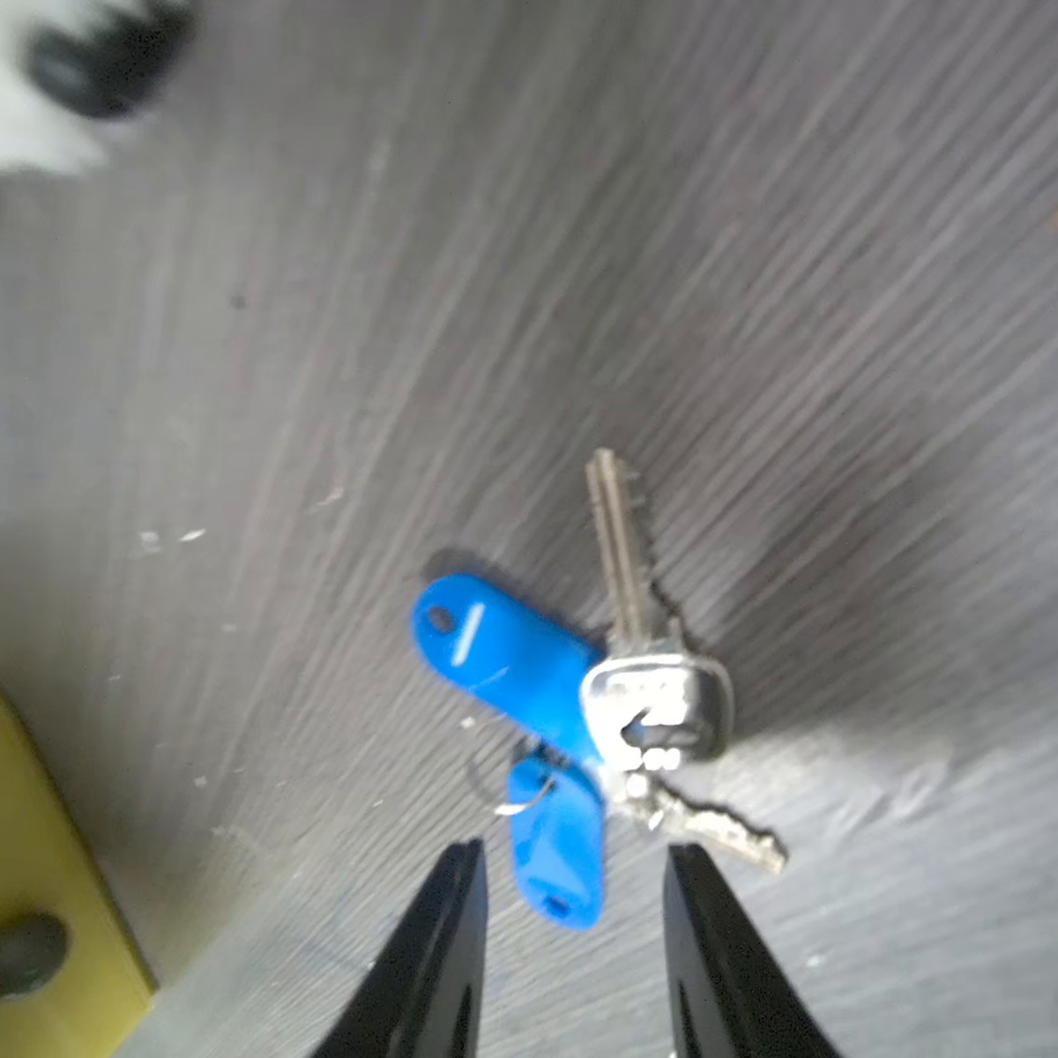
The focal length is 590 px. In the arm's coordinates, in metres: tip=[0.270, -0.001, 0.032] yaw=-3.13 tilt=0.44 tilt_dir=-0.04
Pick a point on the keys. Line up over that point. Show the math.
Keys: at (595, 715)
Spot straight below the gripper: (636, 776)
Error right in the picture ≈ -0.008 m
Error up in the picture ≈ 0.013 m
Picture right, in the arm's axes = (cos(yaw), sin(yaw)) = (cos(-3.13), sin(-3.13)) = (-1.000, -0.012)
Picture up, in the arm's axes = (-sin(yaw), cos(yaw)) = (0.012, -1.000)
Move = error right × picture right + error up × picture up = -0.008 × (-1.000, -0.012) + 0.013 × (0.012, -1.000) = (0.008, -0.013) m
Goal = tip + move = (0.270, -0.001) + (0.008, -0.013) = (0.278, -0.014) m
Distance to move = √(0.008² + (-0.013)²) = 0.015 m
Lined up before the move (within 0.02 m)? 0.015 < 0.02, so yes
